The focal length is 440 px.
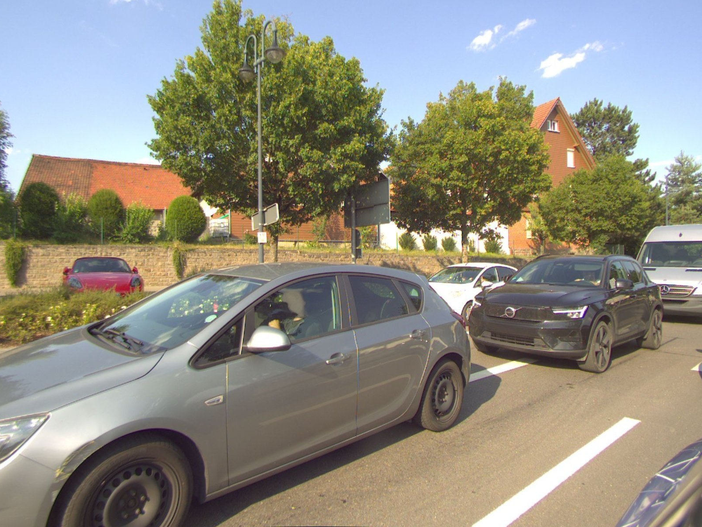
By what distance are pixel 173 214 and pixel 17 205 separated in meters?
6.83

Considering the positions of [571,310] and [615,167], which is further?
[615,167]

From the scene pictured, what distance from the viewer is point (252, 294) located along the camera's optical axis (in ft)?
8.90

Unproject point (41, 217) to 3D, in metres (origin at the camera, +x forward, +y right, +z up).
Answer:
(18.94, -14.18, 2.04)

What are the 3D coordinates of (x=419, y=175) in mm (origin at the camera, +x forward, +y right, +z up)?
(20516, 3167, 3956)

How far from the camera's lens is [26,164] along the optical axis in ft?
117

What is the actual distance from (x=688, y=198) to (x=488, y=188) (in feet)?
121

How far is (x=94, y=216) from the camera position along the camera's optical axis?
20.1 m

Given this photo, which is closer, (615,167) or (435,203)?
(435,203)

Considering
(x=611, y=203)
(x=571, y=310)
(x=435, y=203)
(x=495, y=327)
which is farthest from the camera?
(x=611, y=203)

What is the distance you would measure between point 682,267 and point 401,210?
10.7 metres

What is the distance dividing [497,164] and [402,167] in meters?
3.73

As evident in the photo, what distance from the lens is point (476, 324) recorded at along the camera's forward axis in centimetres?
687

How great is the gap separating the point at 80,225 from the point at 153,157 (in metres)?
10.9

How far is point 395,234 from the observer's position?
3085cm

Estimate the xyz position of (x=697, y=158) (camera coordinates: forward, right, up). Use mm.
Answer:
(44295, 33149, 9746)

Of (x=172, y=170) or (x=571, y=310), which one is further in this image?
(x=172, y=170)

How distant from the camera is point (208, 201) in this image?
1339 cm

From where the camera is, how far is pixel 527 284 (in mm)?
6914

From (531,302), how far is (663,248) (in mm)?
10043

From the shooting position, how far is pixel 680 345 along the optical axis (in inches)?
327

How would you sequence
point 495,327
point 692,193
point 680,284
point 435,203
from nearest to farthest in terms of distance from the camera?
1. point 495,327
2. point 680,284
3. point 435,203
4. point 692,193

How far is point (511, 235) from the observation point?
35.3m
